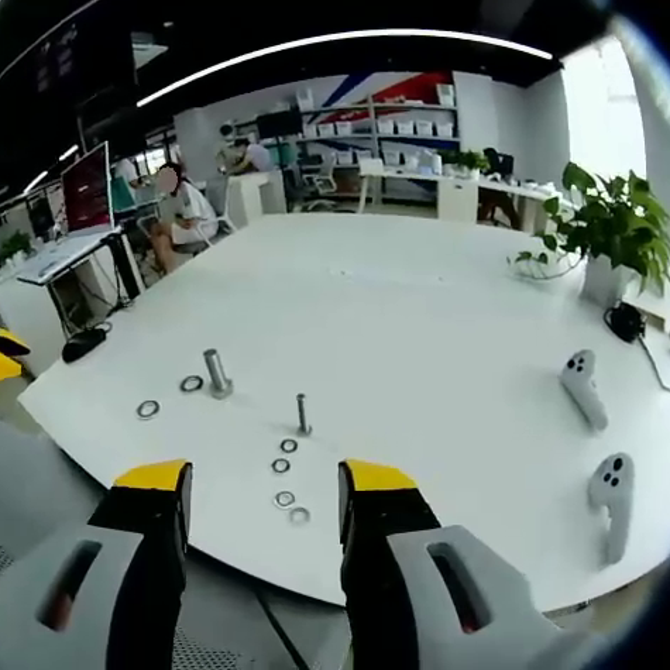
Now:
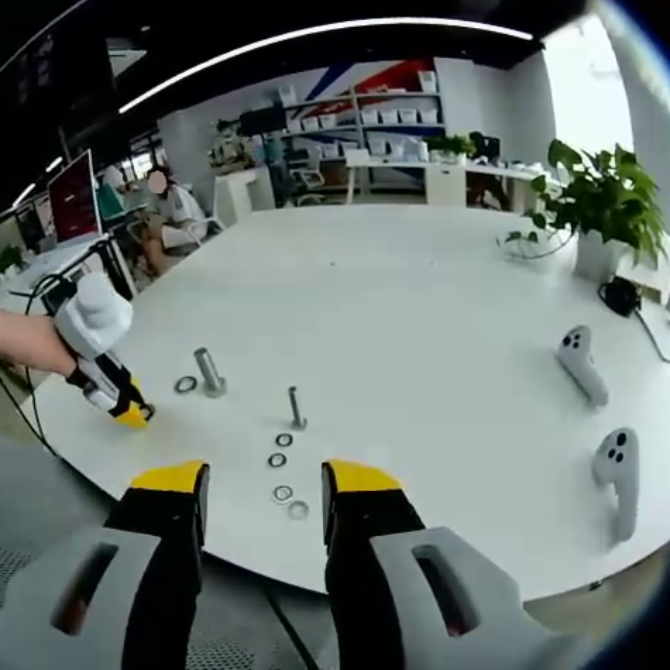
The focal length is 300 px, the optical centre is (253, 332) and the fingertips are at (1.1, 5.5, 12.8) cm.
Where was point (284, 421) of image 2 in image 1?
[289, 426]
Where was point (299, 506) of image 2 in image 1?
[300, 512]
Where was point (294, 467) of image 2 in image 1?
[297, 473]
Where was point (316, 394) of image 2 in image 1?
[323, 401]
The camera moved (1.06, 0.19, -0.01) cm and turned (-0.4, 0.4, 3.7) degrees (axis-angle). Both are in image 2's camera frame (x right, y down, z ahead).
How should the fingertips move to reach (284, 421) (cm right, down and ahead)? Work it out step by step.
In image 1: (289, 426)
Lens distortion: small
Without the rotation = (289, 426) rotated by (0.4, -0.4, -3.7) degrees = (293, 421)
Disparity in x = 293 − 284 = 9 px, too small to triangulate
Depth ≈ 33.3 cm
Right of the camera ≈ 3.5 cm
Down from the camera ≈ 10.2 cm
Offset = (right, down, depth) − fingertips = (3.5, 10.2, 33.3) − (1.1, 5.5, 12.8) = (2.4, 4.7, 20.5) cm
Between the fingers? no
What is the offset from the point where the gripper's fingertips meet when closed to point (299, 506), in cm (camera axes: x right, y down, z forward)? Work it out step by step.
In image 1: (300, 512)
Lens distortion: too large to triangulate
Depth ≈ 24.4 cm
Right of the camera ≈ 4.2 cm
Down from the camera ≈ 16.3 cm
Offset = (right, down, depth) − fingertips = (4.2, 16.3, 24.4) − (1.1, 5.5, 12.8) = (3.1, 10.8, 11.6) cm
Between the fingers? no
